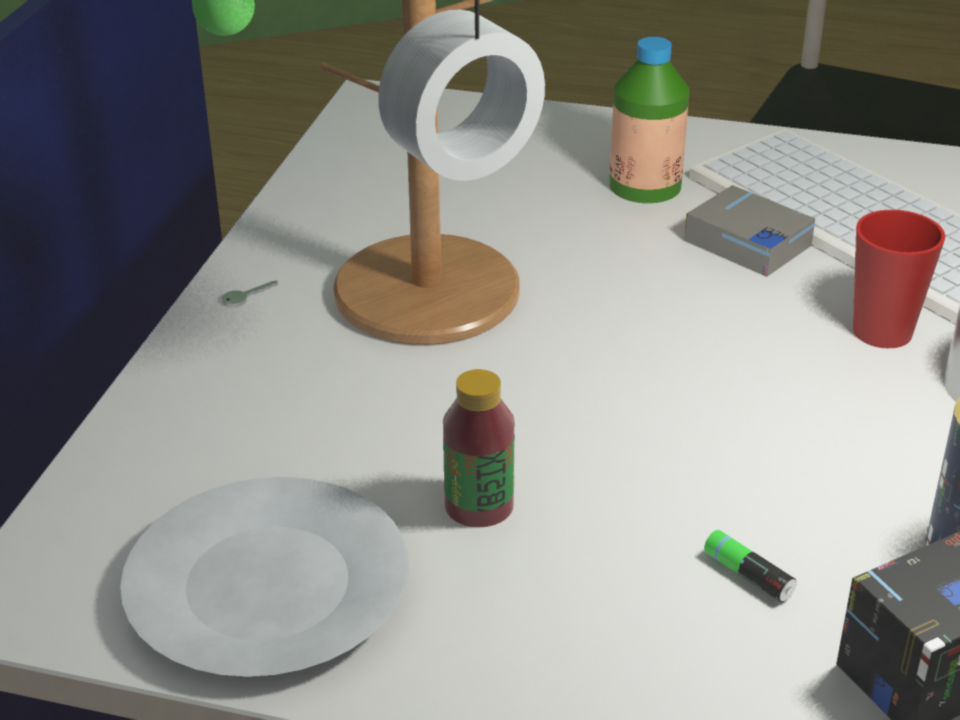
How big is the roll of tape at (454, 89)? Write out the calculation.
Real size ≈ 11.4 cm
Endpoints: (394, 49), (527, 138)
Size in pixels = √((527 − 394)² + (138 − 49)²) = 160 px
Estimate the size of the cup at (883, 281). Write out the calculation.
Real size ≈ 11.0 cm
Endpoints: (864, 342), (907, 211)
Size in pixels = √((907 − 864)² + (342 − 211)²) = 138 px
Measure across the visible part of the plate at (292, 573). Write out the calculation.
Real size ≈ 18.8 cm
Endpoints: (121, 588), (408, 564)
Size in pixels = √((408 − 121)² + (588 − 564)²) = 288 px
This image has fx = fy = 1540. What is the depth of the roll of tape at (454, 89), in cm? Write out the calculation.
Distance = focal length × real size ÷ size in pixels = 1540 × 11.4 ÷ 160 = 109.7 cm
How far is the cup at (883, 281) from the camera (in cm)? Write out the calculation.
Distance = focal length × real size ÷ size in pixels = 1540 × 11.0 ÷ 138 = 122.8 cm
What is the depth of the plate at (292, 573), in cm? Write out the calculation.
Distance = focal length × real size ÷ size in pixels = 1540 × 18.8 ÷ 288 = 100.5 cm
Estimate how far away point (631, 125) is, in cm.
139.6
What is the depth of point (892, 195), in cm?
141.5
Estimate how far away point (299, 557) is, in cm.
104.2
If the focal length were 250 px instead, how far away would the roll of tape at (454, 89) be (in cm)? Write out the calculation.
Distance = focal length × real size ÷ size in pixels = 250 × 11.4 ÷ 160 = 17.8 cm
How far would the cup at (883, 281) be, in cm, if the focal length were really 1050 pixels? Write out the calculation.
Distance = focal length × real size ÷ size in pixels = 1050 × 11.0 ÷ 138 = 83.7 cm
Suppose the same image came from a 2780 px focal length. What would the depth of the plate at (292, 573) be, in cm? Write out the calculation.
Distance = focal length × real size ÷ size in pixels = 2780 × 18.8 ÷ 288 = 181.5 cm
